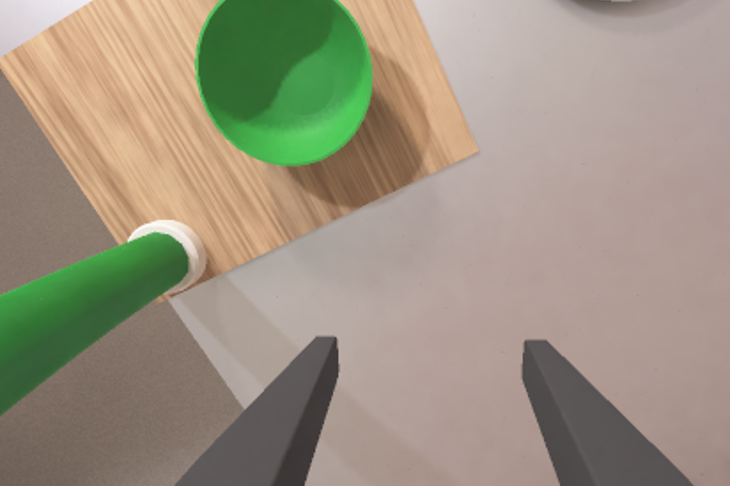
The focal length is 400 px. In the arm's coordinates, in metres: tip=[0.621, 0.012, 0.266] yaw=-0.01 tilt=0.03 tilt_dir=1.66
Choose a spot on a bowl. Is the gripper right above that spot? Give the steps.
Bowl: pixel (284, 71)
Where the gripper would land: (425, 193)
Gap right in the picture ≈ -0.156 m
Gap up in the picture ≈ 0.135 m
Picture right, in the arm's axes = (cos(yaw), sin(yaw)) = (cos(-0.01), sin(-0.01)) = (1.000, -0.010)
Picture up, in the arm's axes = (-sin(yaw), cos(yaw)) = (0.010, 1.000)
Move = gap right · picture right + gap up · picture up = -0.156 · (1.000, -0.010) + 0.135 · (0.010, 1.000) = (-0.155, 0.137) m
Goal = tip + move = (0.621, 0.012) + (-0.155, 0.137) = (0.466, 0.149) m
Length of the move = √((-0.155)² + 0.137²) = 0.207 m
Lined up (within 0.02 m)? 0.207 ≥ 0.02, so no
